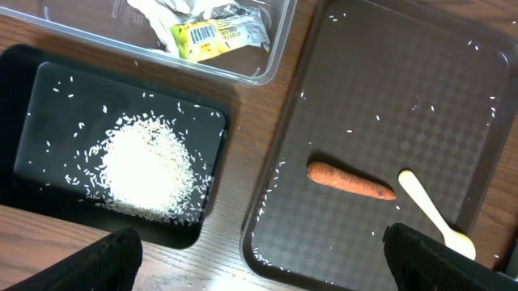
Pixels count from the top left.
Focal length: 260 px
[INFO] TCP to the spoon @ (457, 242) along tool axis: 188 millimetres
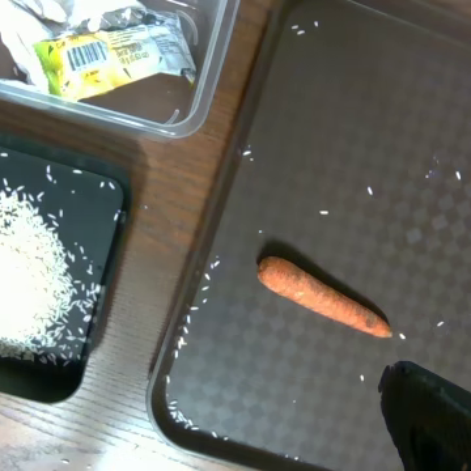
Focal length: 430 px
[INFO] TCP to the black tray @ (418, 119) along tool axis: 291 millimetres
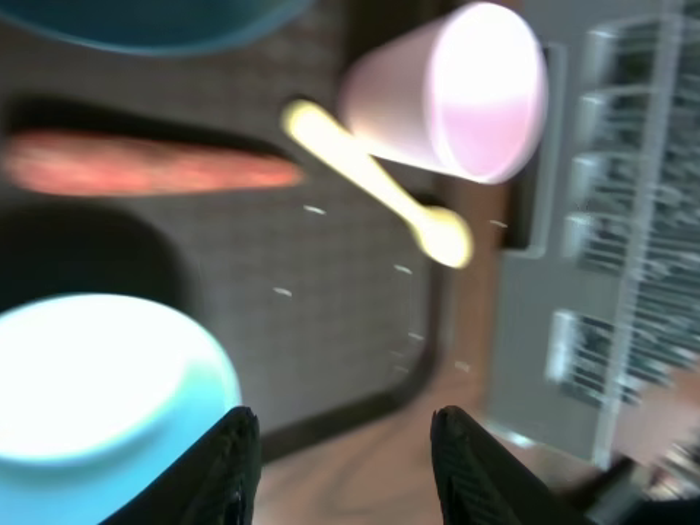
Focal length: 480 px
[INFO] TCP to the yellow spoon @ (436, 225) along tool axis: 213 millimetres
